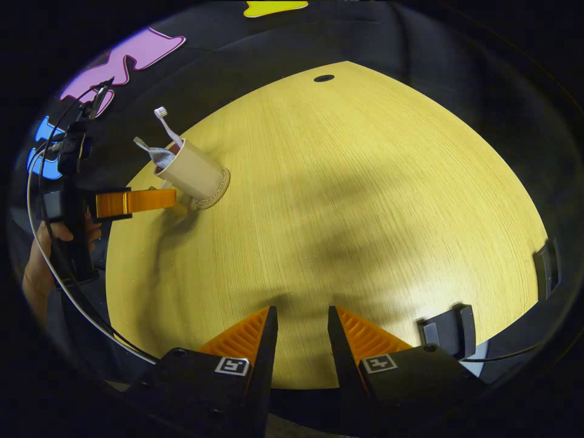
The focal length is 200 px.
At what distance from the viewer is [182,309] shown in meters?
0.25

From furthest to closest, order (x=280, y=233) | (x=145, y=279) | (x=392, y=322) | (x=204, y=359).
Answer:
(x=145, y=279) > (x=280, y=233) > (x=392, y=322) > (x=204, y=359)

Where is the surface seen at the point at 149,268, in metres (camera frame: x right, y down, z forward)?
(-0.310, 0.120, 0.332)

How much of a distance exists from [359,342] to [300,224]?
162 millimetres

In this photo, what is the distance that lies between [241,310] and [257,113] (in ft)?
1.46

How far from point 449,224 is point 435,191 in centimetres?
4.5

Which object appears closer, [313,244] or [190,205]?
[313,244]

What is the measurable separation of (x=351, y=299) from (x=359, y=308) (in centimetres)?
1.3

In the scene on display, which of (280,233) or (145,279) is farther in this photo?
(145,279)

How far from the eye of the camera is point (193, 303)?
9.75 inches

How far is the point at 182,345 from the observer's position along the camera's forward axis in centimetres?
22.4

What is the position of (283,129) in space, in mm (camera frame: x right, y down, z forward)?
(-15, -184, 320)

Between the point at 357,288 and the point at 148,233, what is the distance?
0.47 m

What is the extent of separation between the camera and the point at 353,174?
0.739 feet

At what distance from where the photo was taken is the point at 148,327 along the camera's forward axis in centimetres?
27.5

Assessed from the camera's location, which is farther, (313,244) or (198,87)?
(198,87)

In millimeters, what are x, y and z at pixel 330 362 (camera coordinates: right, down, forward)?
(39, 166, 147)

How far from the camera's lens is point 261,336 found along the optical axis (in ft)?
0.33

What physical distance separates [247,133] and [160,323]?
469 mm

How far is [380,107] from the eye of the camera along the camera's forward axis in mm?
253

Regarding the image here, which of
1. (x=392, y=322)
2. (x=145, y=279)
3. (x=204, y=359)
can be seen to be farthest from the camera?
(x=145, y=279)

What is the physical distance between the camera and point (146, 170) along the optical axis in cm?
54.2

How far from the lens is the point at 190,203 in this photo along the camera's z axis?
34.3cm
